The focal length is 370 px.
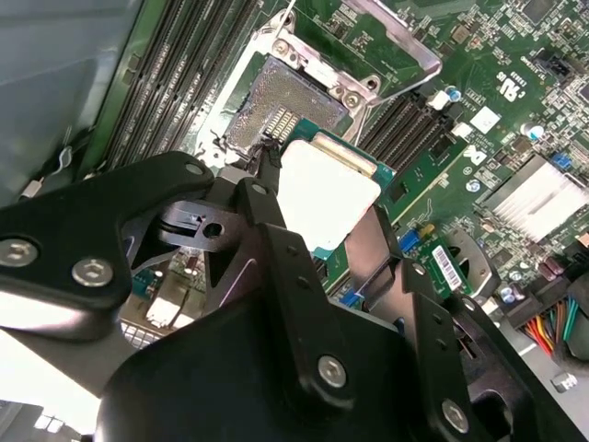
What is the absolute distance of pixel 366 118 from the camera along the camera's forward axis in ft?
0.671

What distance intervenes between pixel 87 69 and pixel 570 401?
0.339 metres

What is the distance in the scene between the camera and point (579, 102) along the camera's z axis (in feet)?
0.658

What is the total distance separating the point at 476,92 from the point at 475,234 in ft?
0.318

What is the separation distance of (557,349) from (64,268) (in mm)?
287

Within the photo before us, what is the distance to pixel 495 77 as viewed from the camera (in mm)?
195

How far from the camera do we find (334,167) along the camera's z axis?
146 mm

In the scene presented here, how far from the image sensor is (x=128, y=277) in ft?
0.223

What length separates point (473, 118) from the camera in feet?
0.678

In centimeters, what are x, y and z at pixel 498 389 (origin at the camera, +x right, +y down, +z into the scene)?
(5.6, 4.7, 9.8)

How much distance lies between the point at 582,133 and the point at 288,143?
18.3 cm

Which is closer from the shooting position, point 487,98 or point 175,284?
point 487,98

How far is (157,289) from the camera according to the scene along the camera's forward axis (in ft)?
0.853

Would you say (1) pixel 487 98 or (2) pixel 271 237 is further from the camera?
(1) pixel 487 98

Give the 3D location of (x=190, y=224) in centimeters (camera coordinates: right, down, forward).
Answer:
(-2.9, 0.2, 10.4)

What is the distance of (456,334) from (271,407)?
0.251ft

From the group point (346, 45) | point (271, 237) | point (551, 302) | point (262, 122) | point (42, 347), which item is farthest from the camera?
point (551, 302)

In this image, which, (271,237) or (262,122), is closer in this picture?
(271,237)

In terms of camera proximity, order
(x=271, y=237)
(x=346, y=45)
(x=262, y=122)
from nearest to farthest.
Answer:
(x=271, y=237) < (x=346, y=45) < (x=262, y=122)

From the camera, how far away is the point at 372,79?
19.6 centimetres

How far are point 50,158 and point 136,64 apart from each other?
6.9 cm

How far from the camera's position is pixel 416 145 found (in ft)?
0.694

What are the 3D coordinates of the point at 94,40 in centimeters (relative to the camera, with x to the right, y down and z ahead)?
(-8.8, -7.8, 16.0)
